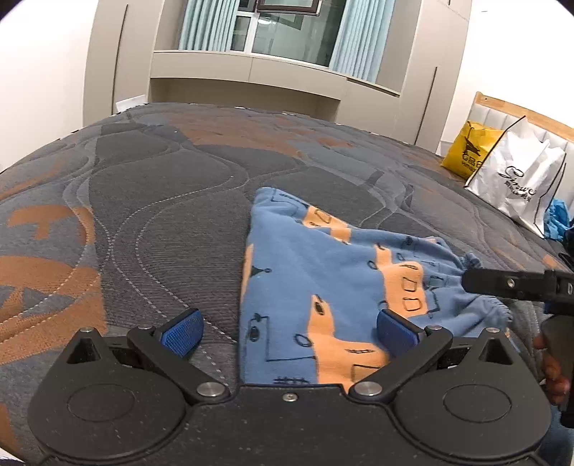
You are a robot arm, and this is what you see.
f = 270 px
<question>Where along the depth axis is the white shopping bag seen at <517, 179>, counting from the camera? Report lengths in inches. A rough figure will do. Reply in plain English.</question>
<answer>The range from the camera to the white shopping bag seen at <517, 179> is 23 inches.</answer>
<question>From where this photo was taken, how far away is the bed seen at <161, 200>? Report lengths in inches. A rough figure will do. Reply in plain English.</question>
<answer>By my estimate, the bed seen at <161, 200> is 11 inches from the camera.</answer>
